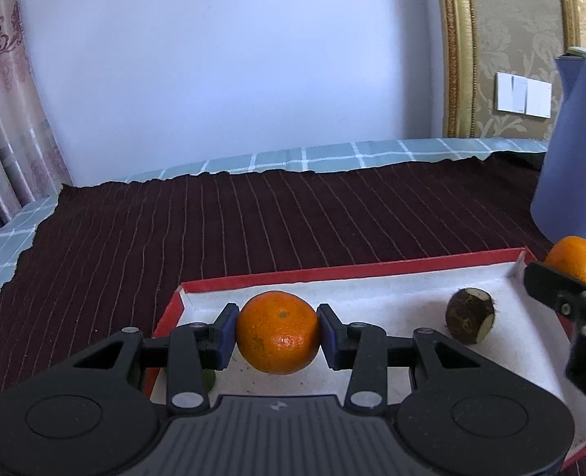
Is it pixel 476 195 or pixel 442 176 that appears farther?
pixel 442 176

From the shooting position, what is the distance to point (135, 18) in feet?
1.892

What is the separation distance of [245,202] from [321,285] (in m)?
0.200

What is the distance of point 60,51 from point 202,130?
23.26 inches

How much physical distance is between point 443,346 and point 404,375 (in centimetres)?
11.6

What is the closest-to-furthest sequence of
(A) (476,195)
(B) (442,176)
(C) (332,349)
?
1. (C) (332,349)
2. (A) (476,195)
3. (B) (442,176)

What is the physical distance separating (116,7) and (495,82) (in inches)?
38.57

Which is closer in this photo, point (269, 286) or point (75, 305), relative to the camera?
point (269, 286)

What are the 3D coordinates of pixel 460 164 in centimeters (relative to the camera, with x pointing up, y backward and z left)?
(11.3, -41.3, -26.2)

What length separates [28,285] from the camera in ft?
1.003

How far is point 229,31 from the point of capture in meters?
0.607

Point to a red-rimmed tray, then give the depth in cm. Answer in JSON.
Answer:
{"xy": [321, 278], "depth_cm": 23.8}

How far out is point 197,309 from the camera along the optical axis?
9.65 inches

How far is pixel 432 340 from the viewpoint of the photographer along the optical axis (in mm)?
86

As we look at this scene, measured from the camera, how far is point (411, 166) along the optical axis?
1.371 ft

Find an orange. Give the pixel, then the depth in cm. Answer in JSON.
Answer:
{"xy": [277, 332], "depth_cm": 12.1}

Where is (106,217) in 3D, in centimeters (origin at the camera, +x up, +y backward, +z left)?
(3.3, -42.0, 29.6)

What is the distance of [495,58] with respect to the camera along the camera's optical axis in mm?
468

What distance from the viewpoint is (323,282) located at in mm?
239
